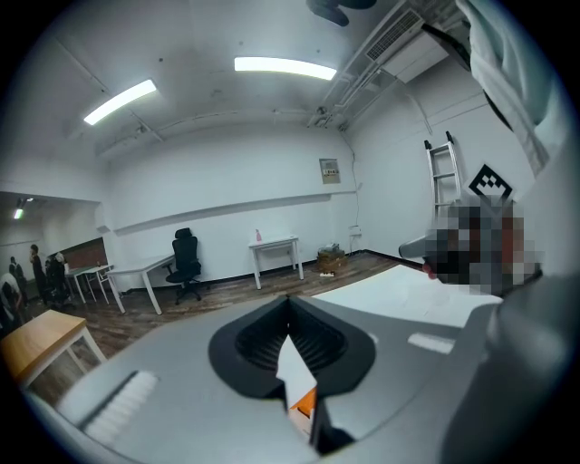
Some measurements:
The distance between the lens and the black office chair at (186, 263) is 6.4 feet.
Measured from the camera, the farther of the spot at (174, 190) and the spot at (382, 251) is the spot at (382, 251).
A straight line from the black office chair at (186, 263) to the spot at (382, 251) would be 11.3 feet long.
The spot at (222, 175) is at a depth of 6.8 feet.
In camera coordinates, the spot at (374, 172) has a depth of 6.9 feet.
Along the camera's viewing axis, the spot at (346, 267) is 7.3 feet out.
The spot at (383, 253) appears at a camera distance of 7.3 feet.
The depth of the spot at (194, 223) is 6.9 feet.
